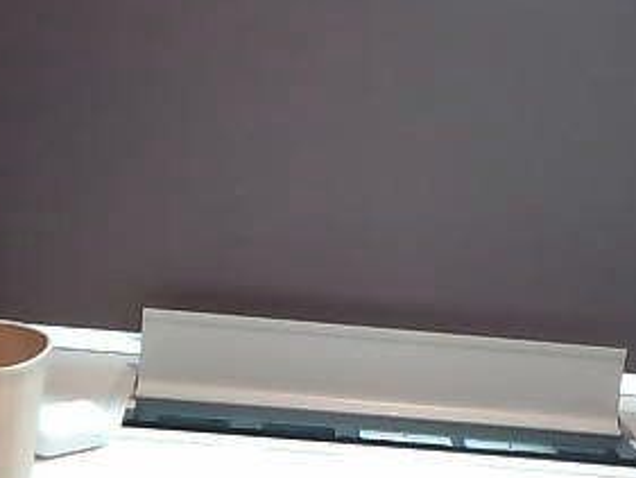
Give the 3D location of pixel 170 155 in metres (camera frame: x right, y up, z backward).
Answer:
(-0.110, 0.062, -0.769)

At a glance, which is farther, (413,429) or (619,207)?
(619,207)

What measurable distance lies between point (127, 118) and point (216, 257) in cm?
12.3

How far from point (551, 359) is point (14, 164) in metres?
0.43

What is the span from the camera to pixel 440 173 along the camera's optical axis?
77.9 centimetres

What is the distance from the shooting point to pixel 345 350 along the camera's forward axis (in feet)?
2.54

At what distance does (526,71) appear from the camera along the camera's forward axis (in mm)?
761

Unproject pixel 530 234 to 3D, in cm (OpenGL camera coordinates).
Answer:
(16.4, 0.3, -79.3)

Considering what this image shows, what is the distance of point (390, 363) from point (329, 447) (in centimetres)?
11.1

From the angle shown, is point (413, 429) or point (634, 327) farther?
point (634, 327)

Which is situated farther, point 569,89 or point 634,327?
point 634,327

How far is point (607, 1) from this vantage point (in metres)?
0.75

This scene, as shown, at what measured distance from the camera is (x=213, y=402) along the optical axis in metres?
0.74

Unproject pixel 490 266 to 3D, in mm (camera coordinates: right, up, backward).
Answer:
(134, -21, -799)

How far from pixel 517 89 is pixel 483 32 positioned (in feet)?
0.16

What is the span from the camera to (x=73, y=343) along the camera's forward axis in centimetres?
81.4

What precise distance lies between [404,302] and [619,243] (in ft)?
0.56

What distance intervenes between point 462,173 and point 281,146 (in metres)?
0.14

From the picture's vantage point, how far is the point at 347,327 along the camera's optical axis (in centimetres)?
77.7

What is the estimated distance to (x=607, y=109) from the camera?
770 mm

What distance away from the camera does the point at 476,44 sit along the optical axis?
0.76 m
